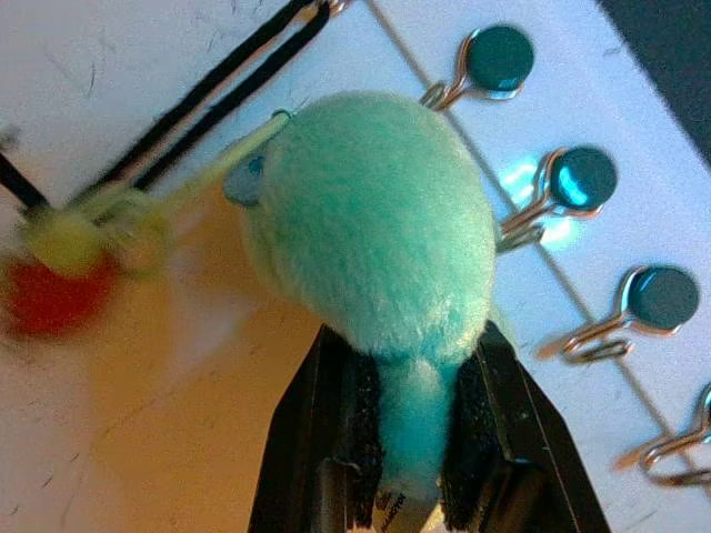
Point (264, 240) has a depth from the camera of 8.3 centimetres.
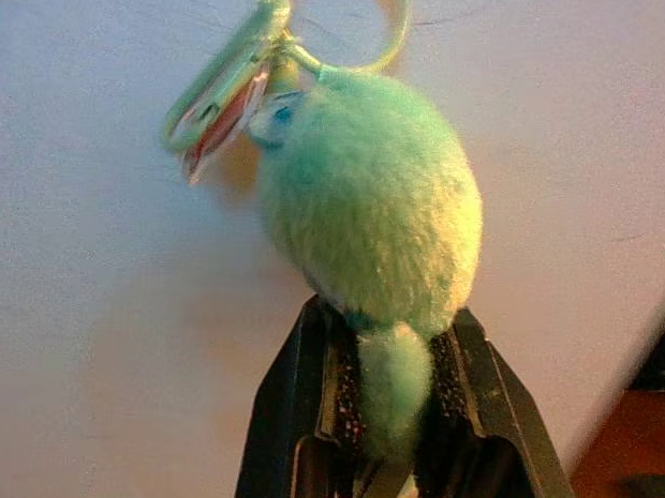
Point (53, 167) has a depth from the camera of 12.2 centimetres.
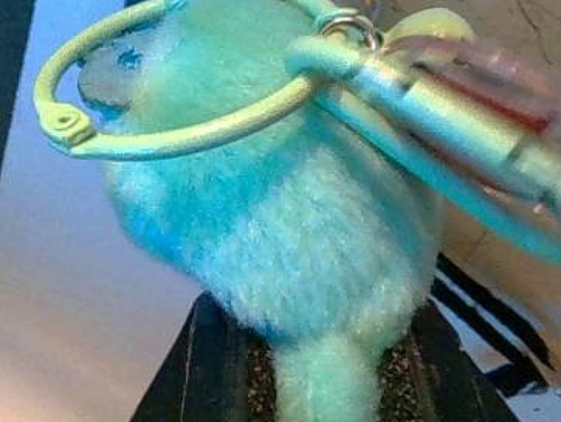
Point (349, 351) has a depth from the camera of 7.4 centimetres.
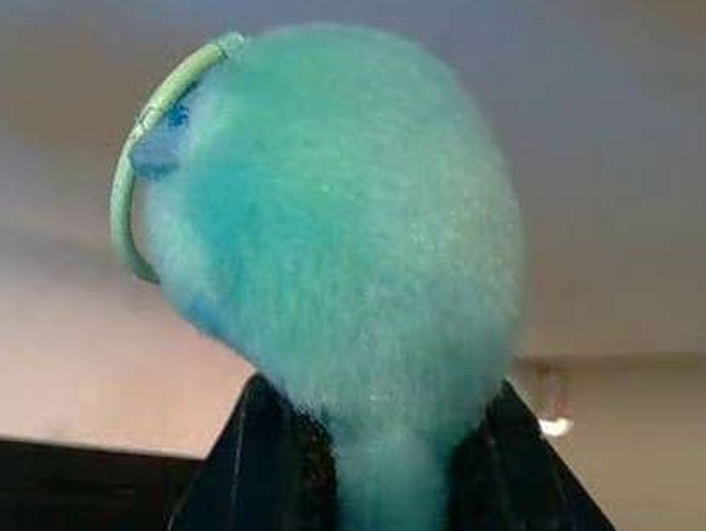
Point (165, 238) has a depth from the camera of 7.8 centimetres.
